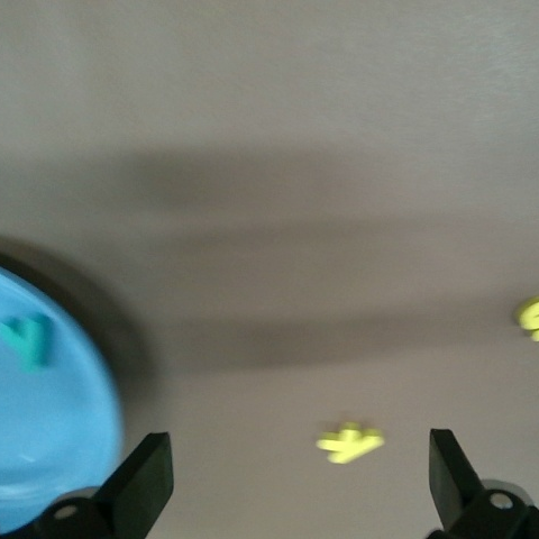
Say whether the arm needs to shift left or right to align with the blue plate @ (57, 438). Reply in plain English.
Going by the photo, left.
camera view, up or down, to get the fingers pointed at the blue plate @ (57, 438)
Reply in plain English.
Down, in its own frame.
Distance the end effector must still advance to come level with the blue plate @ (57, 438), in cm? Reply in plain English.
Approximately 10.3 cm.
